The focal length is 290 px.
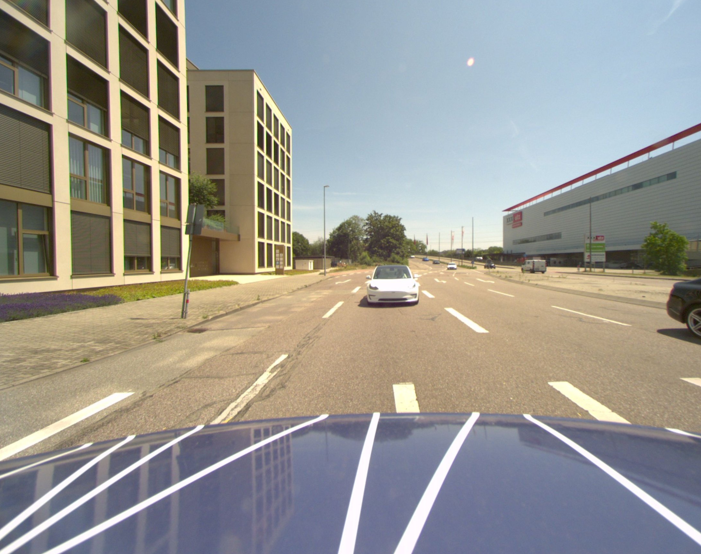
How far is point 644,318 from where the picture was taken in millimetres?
7284

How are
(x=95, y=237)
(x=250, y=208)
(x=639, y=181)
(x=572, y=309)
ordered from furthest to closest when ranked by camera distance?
(x=639, y=181)
(x=250, y=208)
(x=95, y=237)
(x=572, y=309)

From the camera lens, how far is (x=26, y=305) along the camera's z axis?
444 inches

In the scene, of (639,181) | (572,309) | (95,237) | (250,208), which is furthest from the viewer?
(639,181)

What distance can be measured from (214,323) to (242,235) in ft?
87.4

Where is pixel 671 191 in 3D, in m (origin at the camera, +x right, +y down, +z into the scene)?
(74.40, -19.74, 60.23)

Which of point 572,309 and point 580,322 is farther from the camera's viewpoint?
point 572,309

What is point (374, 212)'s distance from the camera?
257 ft

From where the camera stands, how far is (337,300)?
13.6 meters

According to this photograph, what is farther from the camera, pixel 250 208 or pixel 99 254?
pixel 250 208

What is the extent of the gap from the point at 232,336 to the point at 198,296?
936cm

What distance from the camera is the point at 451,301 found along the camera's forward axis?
1171 centimetres

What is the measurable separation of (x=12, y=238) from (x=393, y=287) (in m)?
15.1

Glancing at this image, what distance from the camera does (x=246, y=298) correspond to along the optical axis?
1518 centimetres

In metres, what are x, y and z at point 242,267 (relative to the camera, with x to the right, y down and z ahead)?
(-11.97, -1.10, 34.53)

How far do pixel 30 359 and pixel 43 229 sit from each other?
11.0 metres

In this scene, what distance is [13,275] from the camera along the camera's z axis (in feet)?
42.5

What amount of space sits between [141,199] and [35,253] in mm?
10341

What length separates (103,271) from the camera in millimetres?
16270

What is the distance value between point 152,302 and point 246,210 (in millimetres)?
22638

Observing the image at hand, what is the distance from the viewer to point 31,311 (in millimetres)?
9336

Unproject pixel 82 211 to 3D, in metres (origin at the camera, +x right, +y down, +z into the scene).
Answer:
(-12.53, -3.13, 15.06)

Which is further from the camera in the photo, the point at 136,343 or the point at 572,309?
the point at 572,309
